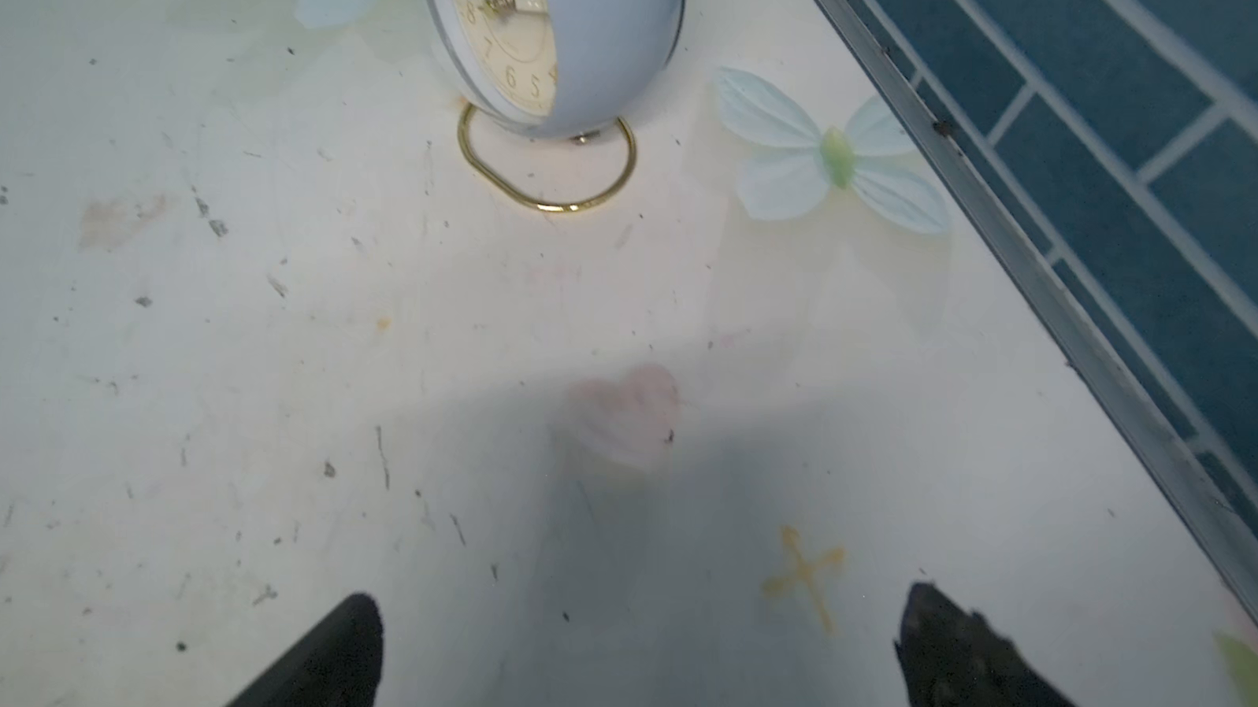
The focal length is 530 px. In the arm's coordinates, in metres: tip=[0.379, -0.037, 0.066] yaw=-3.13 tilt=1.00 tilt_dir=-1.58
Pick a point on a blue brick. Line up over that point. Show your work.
Blue brick: pixel (1241, 411)
Going straight down, the gripper lands at: (618, 628)
Gap right in the picture ≈ 0.241 m
Gap up in the picture ≈ 0.067 m
Picture right, in the arm's axes = (cos(yaw), sin(yaw)) = (cos(-3.13), sin(-3.13)) = (-1.000, -0.012)
Picture up, in the arm's axes = (-sin(yaw), cos(yaw)) = (0.012, -1.000)
Move = gap right × picture right + gap up × picture up = 0.241 × (-1.000, -0.012) + 0.067 × (0.012, -1.000) = (-0.240, -0.070) m
Goal = tip + move = (0.379, -0.037) + (-0.240, -0.070) = (0.139, -0.107) m
Distance to move = √((-0.240)² + (-0.070)²) = 0.250 m
Lined up already (within 0.02 m)? 0.250 ≥ 0.02, so no
